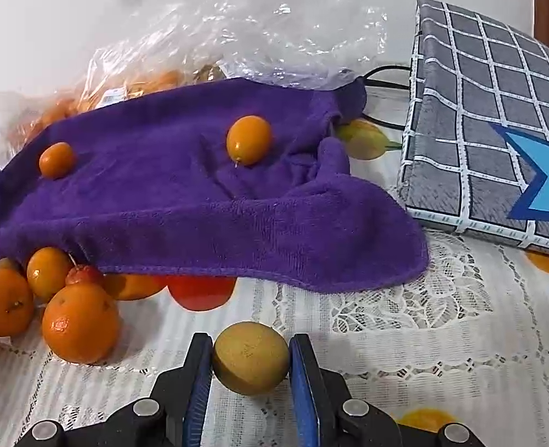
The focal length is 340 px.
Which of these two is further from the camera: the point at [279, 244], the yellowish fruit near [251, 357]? point at [279, 244]
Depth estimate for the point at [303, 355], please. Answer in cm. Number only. 9.7
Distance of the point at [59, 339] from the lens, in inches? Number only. 4.9
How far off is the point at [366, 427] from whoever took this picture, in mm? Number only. 64
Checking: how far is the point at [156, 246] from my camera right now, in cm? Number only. 16.7
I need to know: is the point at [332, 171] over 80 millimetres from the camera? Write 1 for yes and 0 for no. 1
